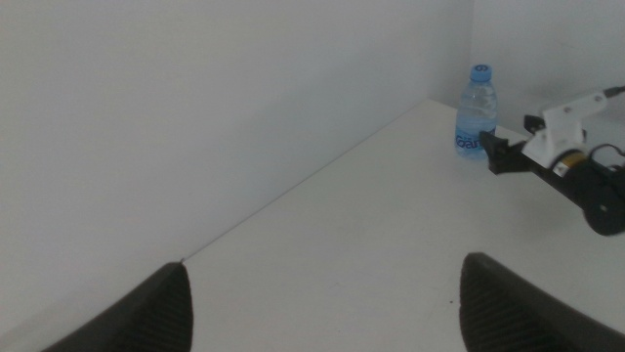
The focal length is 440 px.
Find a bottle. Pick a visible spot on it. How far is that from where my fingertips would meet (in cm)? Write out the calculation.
Where the fingertips would meet: pixel (331, 284), depth ≈ 11.9 cm
Bottle: pixel (477, 110), depth ≈ 71.4 cm
Forward = object depth − fingertip depth = 71.4 − 11.9 = 59.5 cm
Right of the fingertips ≈ 25.4 cm
Down from the fingertips ≈ -13.7 cm
Distance = √(forward² + right² + down²) = √(59.5² + 25.4² + (-13.7)²) = 66.1 cm
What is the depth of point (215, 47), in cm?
56.8
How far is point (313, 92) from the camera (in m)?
0.715
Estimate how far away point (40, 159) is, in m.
0.497
